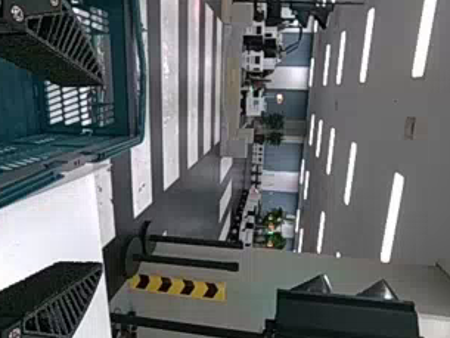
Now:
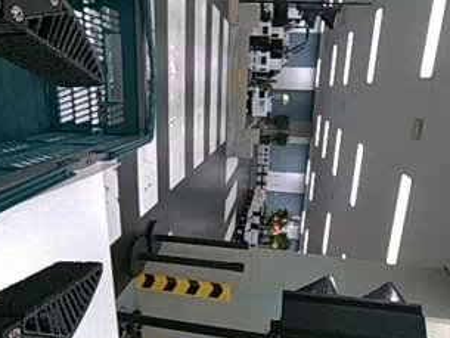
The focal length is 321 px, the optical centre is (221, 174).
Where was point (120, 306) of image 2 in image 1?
[114, 307]
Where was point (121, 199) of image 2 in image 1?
[115, 200]
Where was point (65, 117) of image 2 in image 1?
[54, 118]
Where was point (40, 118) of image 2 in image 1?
[29, 120]
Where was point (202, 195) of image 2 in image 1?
[197, 195]
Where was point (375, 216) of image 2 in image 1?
[369, 214]
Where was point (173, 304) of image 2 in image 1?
[167, 305]
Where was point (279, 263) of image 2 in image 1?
[274, 262]
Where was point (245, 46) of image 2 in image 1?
[239, 46]
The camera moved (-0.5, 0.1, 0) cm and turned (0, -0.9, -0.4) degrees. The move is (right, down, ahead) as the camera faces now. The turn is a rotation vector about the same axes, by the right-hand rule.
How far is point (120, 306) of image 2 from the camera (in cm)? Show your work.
Match in image 1: (114, 307)
Lens distortion: small
With the camera's turn undone = (114, 307) rotated by (0, 0.9, 0.4) degrees = (119, 306)
Parallax in x = 119 - 120 = -1 px, too small to triangulate
Estimated depth ~ 240.6 cm
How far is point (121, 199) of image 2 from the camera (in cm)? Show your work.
Match in image 1: (115, 200)
Lens distortion: small
With the camera's turn undone = (115, 200) rotated by (0, 0.9, 0.4) degrees = (120, 199)
Parallax in x = 120 - 121 = -1 px, too small to triangulate
Estimated depth ~ 232.2 cm
